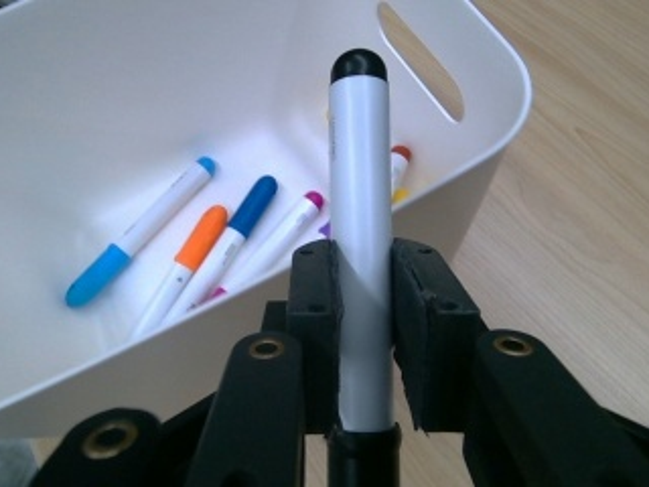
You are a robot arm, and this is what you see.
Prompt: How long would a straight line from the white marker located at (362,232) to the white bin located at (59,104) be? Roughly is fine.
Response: 24 cm.

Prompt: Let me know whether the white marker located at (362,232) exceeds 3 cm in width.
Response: No.

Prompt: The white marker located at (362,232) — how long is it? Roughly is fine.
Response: 9 cm.

